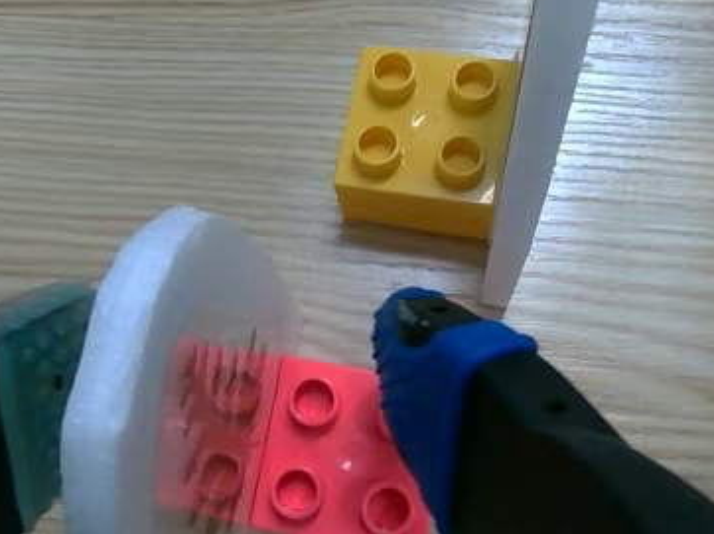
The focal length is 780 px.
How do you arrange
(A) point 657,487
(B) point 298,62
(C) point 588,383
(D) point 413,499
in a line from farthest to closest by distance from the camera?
(B) point 298,62 > (C) point 588,383 > (D) point 413,499 > (A) point 657,487

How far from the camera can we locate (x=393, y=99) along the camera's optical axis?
15.7cm

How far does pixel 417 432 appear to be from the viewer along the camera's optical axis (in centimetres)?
9.5

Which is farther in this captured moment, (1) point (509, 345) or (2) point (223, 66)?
(2) point (223, 66)

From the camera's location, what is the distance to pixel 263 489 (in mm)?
139

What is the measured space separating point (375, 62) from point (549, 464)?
0.108 m

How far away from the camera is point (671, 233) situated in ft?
0.555

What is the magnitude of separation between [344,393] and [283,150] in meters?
0.064

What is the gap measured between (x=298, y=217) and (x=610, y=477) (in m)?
0.120

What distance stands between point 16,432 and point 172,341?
20mm

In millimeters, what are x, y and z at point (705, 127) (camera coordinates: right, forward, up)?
(77, 176, 31)

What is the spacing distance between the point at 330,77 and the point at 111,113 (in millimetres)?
53

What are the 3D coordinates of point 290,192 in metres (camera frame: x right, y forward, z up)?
(-0.015, 0.175, 0.017)

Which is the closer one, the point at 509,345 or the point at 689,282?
the point at 509,345

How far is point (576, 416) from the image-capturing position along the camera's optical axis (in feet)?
0.246

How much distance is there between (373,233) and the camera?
17.2cm

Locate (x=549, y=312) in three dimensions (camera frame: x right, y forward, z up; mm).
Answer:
(40, 165, -10)

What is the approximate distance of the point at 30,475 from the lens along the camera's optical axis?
0.085 m

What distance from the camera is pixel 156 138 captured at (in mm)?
180

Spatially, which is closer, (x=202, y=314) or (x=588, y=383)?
(x=202, y=314)

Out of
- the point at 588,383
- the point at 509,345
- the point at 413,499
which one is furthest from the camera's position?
the point at 588,383

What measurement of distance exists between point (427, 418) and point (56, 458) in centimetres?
4.4

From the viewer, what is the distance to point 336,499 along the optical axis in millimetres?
139
